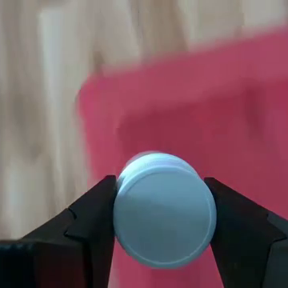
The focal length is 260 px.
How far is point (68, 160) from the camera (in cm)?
21.7
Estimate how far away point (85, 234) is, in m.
0.061
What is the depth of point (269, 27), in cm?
21.8
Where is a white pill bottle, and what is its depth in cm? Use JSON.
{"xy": [164, 210], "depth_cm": 8.3}
